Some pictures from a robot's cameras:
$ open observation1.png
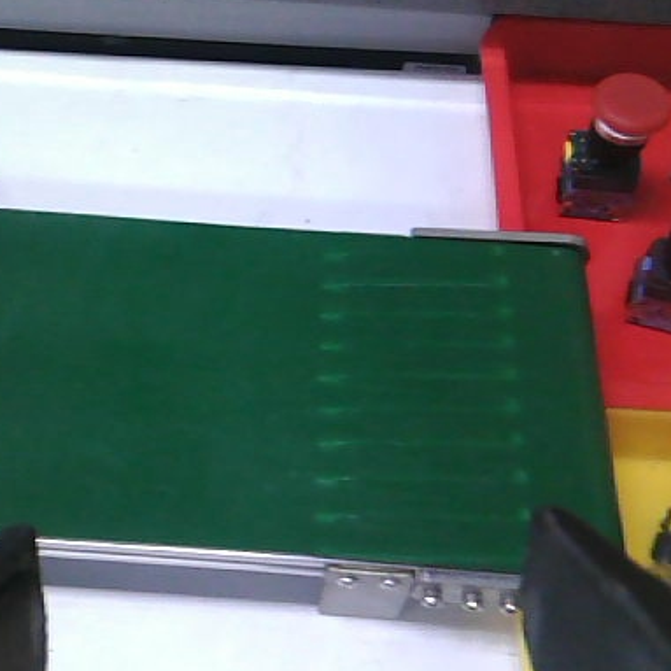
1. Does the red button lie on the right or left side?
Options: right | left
right
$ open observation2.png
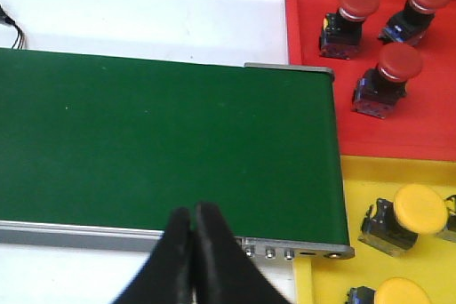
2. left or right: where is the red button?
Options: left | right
right
